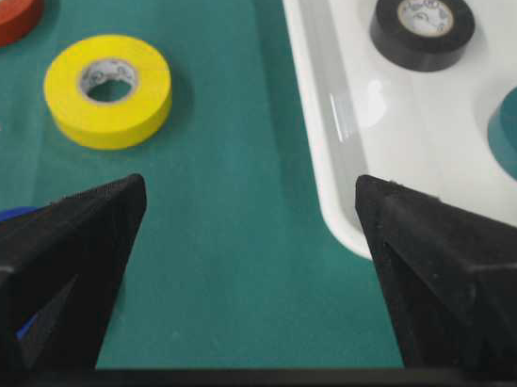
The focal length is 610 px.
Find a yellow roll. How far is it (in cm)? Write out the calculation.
Location: (107, 114)
Edges: (44, 92), (171, 92)
Size in pixels = 171 - 44 = 127 px
True size ~ 7.3 cm
Depth = focal length * true size / size in pixels = 610 * 7.3 / 127 = 35.1 cm
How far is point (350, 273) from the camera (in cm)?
33.1
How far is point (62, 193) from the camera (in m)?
0.34
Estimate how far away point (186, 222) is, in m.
0.34
